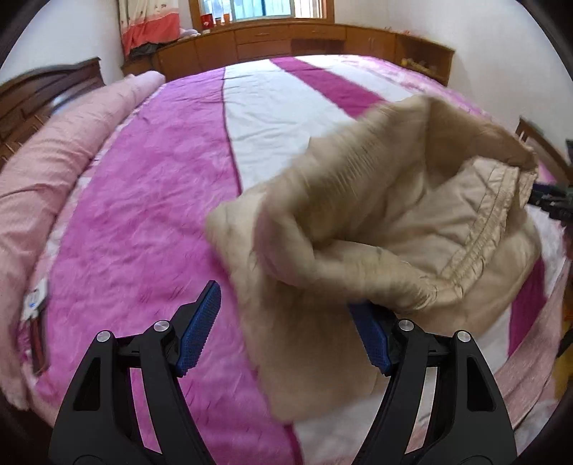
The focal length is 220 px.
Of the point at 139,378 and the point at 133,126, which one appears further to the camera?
the point at 133,126

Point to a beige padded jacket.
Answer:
(394, 229)

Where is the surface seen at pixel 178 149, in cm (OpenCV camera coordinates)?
(-22.8, -17.3, 41.4)

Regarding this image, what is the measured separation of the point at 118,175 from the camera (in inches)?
15.37

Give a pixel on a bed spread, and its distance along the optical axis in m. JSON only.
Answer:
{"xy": [150, 200], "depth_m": 0.320}

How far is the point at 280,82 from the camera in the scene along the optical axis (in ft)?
2.170

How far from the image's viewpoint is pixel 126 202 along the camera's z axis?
1.063 ft

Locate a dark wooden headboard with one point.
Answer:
(43, 93)

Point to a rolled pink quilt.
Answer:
(53, 171)

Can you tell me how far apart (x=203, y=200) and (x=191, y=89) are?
81.0 centimetres

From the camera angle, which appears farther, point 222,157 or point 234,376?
point 222,157

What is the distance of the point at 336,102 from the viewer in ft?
1.657

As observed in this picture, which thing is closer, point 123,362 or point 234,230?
point 123,362

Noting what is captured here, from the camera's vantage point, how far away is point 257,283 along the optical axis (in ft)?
0.534

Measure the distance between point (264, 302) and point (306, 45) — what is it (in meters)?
2.425

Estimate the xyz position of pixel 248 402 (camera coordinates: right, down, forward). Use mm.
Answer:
(-29, 145, 138)

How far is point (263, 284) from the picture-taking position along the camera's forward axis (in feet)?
0.525

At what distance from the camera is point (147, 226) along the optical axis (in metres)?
0.285

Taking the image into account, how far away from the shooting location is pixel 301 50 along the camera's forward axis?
5.453ft

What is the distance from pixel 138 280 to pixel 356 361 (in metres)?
0.259

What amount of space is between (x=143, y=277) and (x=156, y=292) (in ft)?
0.119
